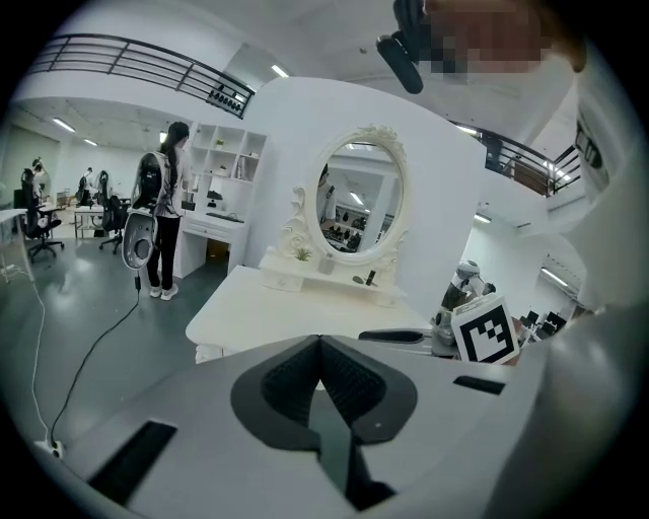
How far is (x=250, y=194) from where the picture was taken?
172.5cm

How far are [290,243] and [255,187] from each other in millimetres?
1501

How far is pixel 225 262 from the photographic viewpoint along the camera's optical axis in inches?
90.69

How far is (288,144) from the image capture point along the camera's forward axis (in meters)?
1.608

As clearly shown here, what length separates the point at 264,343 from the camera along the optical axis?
13.28 inches

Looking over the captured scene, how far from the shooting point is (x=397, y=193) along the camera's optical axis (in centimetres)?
76.7

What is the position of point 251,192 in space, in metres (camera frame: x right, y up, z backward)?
(-0.870, 0.836, -1.710)

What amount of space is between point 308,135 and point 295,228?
1.540 meters

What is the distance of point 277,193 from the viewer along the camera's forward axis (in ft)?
5.597

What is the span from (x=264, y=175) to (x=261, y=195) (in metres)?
0.266

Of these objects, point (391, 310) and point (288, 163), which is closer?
point (391, 310)

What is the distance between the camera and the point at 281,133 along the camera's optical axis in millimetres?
1650

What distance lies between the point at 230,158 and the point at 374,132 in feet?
6.000

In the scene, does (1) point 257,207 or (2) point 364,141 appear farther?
(1) point 257,207

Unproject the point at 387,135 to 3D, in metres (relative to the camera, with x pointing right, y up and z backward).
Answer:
(0.310, 0.590, -0.575)

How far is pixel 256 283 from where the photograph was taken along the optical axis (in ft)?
1.933

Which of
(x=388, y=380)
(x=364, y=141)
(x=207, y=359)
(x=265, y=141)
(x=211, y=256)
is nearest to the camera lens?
(x=388, y=380)
